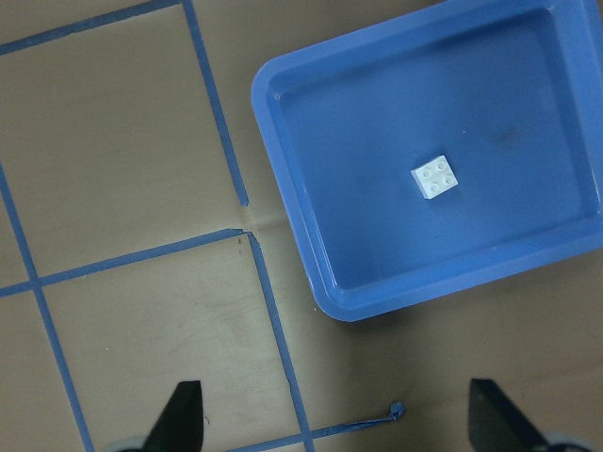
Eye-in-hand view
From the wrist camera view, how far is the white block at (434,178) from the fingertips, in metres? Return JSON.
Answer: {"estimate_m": 0.312}
